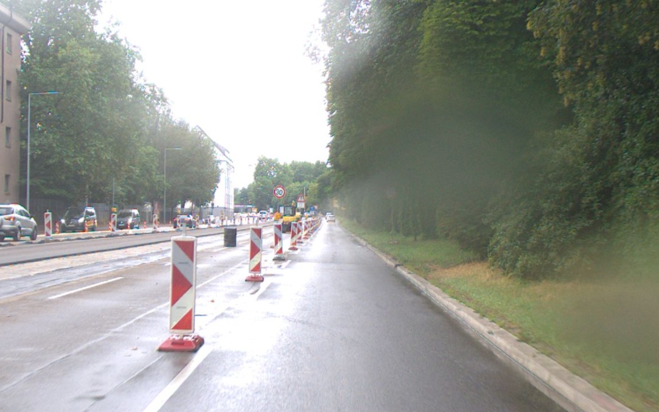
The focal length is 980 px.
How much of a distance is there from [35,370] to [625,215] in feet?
44.4

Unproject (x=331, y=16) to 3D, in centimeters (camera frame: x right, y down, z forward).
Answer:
(8, -856, 4665)

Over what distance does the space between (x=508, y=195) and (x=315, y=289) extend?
15.2ft

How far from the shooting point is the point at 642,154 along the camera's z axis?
18703 mm

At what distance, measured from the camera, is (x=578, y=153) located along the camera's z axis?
20.0 metres

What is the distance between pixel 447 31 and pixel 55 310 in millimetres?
14517

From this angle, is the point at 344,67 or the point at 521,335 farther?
the point at 344,67

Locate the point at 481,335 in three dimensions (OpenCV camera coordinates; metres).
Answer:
(1.93, 1.57, 12.44)

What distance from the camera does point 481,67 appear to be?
25929 millimetres

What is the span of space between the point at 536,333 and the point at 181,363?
14.5 ft

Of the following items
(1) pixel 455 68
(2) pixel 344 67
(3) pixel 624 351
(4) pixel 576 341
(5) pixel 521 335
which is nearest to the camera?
(3) pixel 624 351

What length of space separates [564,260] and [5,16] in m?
67.4

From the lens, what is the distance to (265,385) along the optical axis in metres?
8.43

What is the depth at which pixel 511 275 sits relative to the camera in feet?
65.1

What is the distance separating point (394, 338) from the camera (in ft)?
39.9

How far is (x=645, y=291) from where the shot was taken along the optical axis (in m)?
15.2

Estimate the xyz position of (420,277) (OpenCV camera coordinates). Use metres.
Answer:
(2.20, 1.63, 23.54)

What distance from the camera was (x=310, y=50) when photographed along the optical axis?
155ft

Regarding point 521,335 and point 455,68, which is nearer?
point 521,335

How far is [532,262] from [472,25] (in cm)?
869

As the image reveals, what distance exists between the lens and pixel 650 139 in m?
18.2

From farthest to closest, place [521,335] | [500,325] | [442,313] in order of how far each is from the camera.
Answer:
1. [442,313]
2. [500,325]
3. [521,335]

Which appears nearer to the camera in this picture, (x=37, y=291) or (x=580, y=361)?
(x=580, y=361)
